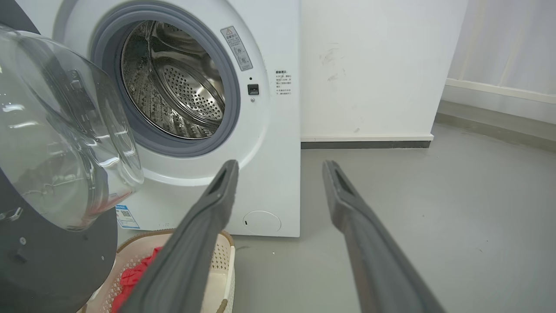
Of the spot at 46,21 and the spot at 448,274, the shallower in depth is the spot at 46,21.
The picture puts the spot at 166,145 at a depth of 55.5 cm.
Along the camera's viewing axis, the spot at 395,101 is 98.1 cm out.
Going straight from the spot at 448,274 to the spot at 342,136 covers 68.5 cm.
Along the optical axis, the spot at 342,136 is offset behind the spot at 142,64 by 35.7 cm.
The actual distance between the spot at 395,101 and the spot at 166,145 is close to 96.2 cm.
